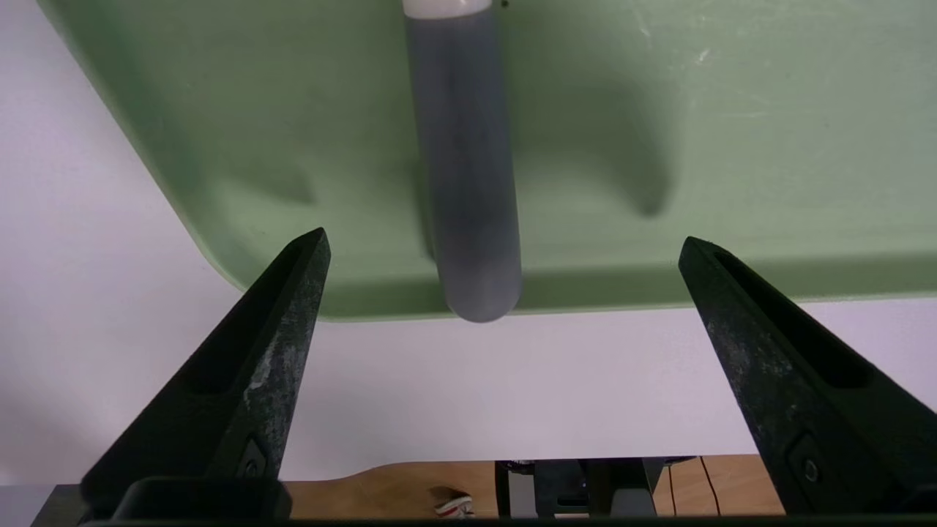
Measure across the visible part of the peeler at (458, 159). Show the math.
Real span ≈ 2.1 cm
Opposite edges: (423, 163), (512, 154)
Apparent span = √((512 - 423)² + (163 - 154)²) = 89 px
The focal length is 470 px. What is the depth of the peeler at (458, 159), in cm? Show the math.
Distance from the camera = focal length × real span / apparent span = 470 × 2.1 / 89 = 11.1 cm
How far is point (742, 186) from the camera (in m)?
0.128
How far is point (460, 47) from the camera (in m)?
0.090
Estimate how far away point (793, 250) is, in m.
0.143
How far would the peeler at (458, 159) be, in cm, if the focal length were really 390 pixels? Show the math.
Distance from the camera = focal length × real span / apparent span = 390 × 2.1 / 89 = 9.2 cm
